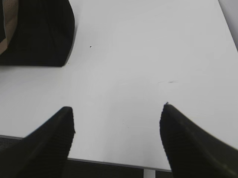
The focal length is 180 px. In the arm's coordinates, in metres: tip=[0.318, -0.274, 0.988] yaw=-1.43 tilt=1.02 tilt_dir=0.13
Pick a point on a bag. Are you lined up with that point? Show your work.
Bag: at (37, 33)
Where the gripper would land if lowered vertically: (113, 171)
Error right in the image ≈ -0.150 m
Error up in the image ≈ 0.238 m
Image right, in the arm's axes = (cos(yaw), sin(yaw)) = (cos(-1.43), sin(-1.43)) = (0.140, -0.990)
Image up, in the arm's axes = (-sin(yaw), cos(yaw)) = (0.990, 0.140)
Move = error right × image right + error up × image up = -0.150 × (0.140, -0.990) + 0.238 × (0.990, 0.140) = (0.215, 0.182) m
Goal = tip + move = (0.318, -0.274) + (0.215, 0.182) = (0.533, -0.092) m
Length of the move = √(0.215² + 0.182²) = 0.282 m
Lined up (within 0.02 m)? 0.282 ≥ 0.02, so no
